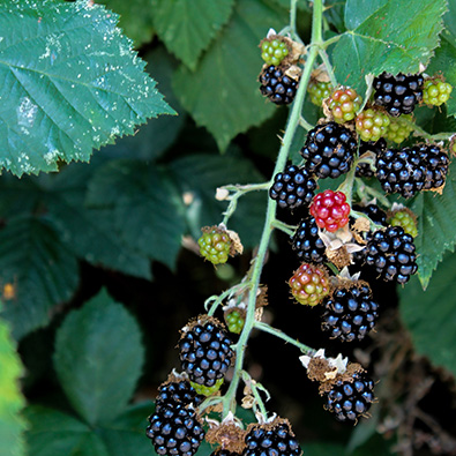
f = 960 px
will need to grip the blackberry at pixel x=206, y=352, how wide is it About 0.6 inches, judging by the image.
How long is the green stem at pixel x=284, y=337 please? I'd say 0.8 inches.
